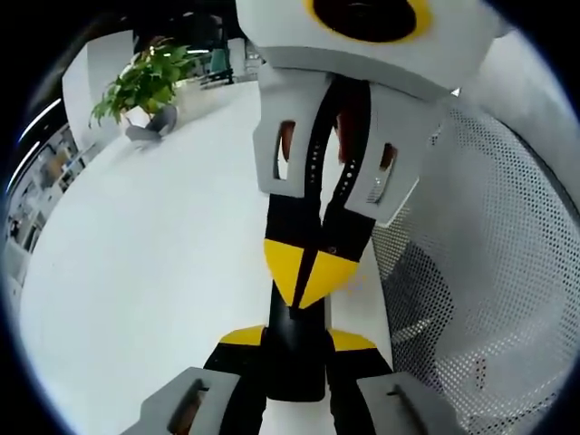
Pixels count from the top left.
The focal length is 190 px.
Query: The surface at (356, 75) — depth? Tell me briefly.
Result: 5.2 cm from the camera.
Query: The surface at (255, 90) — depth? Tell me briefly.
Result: 69.5 cm from the camera.
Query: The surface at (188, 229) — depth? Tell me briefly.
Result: 18.3 cm from the camera.
